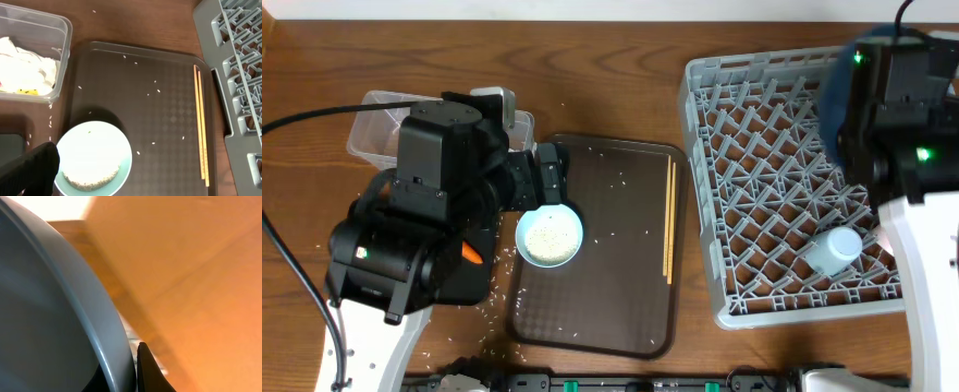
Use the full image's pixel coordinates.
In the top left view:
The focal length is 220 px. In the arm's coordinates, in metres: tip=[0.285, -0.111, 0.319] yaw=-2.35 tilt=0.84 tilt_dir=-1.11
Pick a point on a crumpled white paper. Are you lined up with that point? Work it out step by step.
Crumpled white paper: at (17, 65)
Spot straight below the gripper: (97, 148)
Offset right in the picture ≈ -0.141 m
Offset up in the picture ≈ 0.125 m
Picture right, in the arm's axes = (cos(yaw), sin(yaw)) = (cos(-2.35), sin(-2.35)) = (-0.703, -0.711)
Picture up, in the arm's axes = (-sin(yaw), cos(yaw)) = (0.711, -0.703)
Move = offset right × picture right + offset up × picture up = -0.141 × (-0.703, -0.711) + 0.125 × (0.711, -0.703) = (0.188, 0.012) m
Goal = tip + move = (0.285, -0.111) + (0.188, 0.012) = (0.473, -0.099) m
Distance to move = √(0.188² + 0.012²) = 0.188 m
Lined up (within 0.02 m)? 0.188 ≥ 0.02, so no
